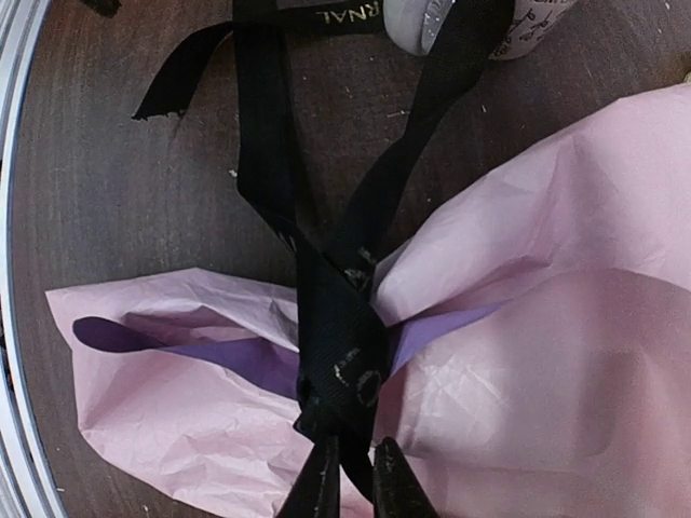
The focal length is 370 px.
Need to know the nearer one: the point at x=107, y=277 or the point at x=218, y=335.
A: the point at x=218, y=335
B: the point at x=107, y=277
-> A
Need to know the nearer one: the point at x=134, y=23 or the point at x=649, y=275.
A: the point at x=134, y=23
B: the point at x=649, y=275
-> B
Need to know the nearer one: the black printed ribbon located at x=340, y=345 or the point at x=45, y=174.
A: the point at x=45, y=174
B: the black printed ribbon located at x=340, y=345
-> B
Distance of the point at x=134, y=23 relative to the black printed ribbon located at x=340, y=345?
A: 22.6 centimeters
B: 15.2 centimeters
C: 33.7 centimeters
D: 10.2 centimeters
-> A
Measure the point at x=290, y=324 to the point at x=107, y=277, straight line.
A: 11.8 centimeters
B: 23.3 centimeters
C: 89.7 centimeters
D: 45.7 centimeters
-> A
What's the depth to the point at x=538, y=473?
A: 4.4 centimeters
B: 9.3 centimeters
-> B
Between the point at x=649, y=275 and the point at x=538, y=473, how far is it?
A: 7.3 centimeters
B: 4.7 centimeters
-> A
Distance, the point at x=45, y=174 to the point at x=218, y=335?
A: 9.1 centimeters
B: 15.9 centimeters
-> B
